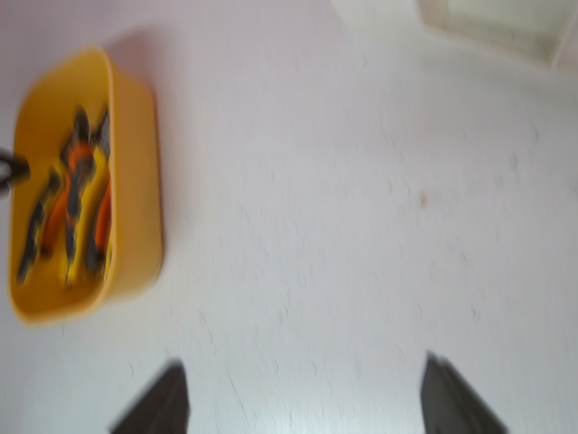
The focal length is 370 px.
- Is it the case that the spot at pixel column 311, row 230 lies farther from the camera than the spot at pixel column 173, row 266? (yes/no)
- No.
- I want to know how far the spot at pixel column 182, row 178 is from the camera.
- 0.387 m.
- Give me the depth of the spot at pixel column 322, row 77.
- 0.315 m.
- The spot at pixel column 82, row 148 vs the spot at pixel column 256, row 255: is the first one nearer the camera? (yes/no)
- No.
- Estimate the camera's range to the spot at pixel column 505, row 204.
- 0.241 m.
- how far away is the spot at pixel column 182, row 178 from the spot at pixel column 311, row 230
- 0.158 m.
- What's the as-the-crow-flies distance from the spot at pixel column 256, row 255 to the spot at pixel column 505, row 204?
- 0.200 m.
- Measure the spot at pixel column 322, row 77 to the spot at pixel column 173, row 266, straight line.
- 0.222 m.
